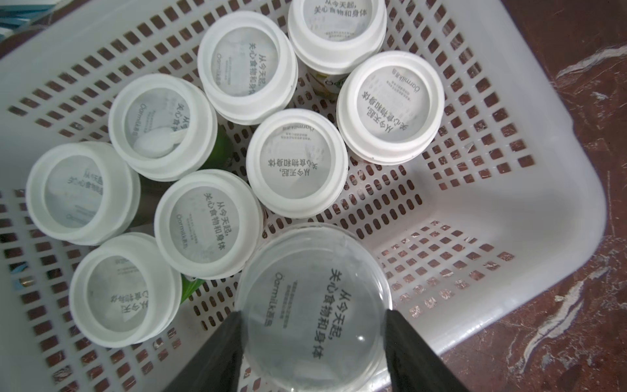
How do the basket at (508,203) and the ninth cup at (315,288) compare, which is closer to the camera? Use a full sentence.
Of the ninth cup at (315,288) and the basket at (508,203), the one nearer the lens is the ninth cup.

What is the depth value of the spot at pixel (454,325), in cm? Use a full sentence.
From where the picture was taken, the spot at pixel (454,325) is about 11.9 centimetres away.

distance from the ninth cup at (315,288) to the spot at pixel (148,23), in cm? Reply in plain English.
Straight-line distance, the ninth cup at (315,288) to the spot at pixel (148,23): 19.4 centimetres.

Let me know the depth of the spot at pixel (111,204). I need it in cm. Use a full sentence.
From the viewpoint of this photo, the spot at pixel (111,204) is 15.2 centimetres away.

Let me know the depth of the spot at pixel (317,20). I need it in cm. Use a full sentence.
From the lens, the spot at pixel (317,20) is about 15.4 centimetres away.

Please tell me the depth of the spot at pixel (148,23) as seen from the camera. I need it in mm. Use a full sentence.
The camera is separated from the spot at pixel (148,23) by 150 millimetres.

